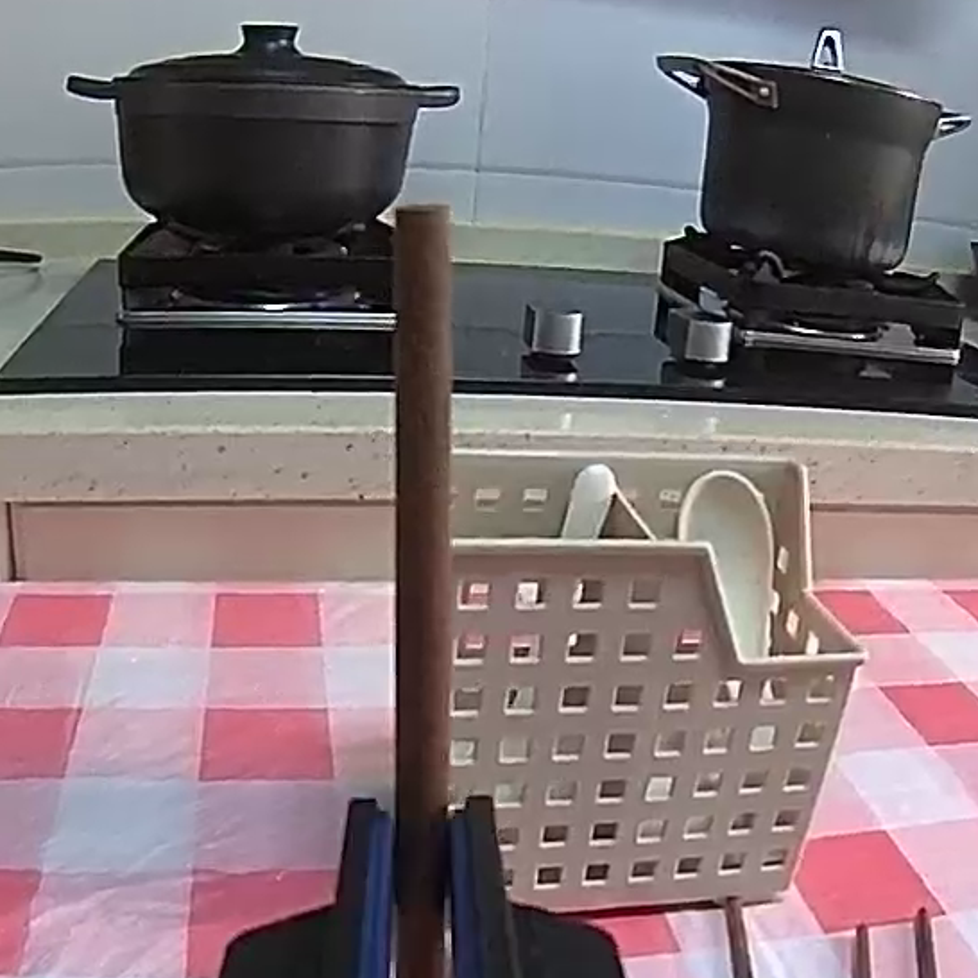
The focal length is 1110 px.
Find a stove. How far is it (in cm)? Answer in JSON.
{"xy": [172, 310], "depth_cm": 74.5}
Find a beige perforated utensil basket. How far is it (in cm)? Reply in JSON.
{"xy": [651, 763], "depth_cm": 34.7}
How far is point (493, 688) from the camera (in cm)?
32.8
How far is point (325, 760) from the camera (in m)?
0.463
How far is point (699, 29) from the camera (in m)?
1.062
